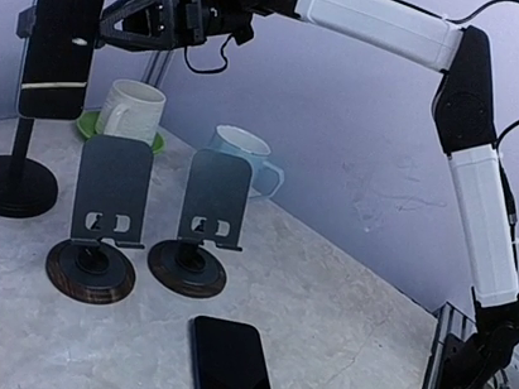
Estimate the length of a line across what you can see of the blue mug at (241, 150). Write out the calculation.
True size ≈ 12.6 cm
Edges: (219, 125), (277, 191)
Size in the image = √((277 - 219)² + (191 - 125)²) = 88 px
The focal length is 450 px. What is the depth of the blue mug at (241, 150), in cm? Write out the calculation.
Depth = focal length × true size / size in the image = 450 × 12.6 / 88 = 64.4 cm
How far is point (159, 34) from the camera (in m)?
0.396
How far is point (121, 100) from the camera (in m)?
0.613
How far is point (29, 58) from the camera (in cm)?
32.9
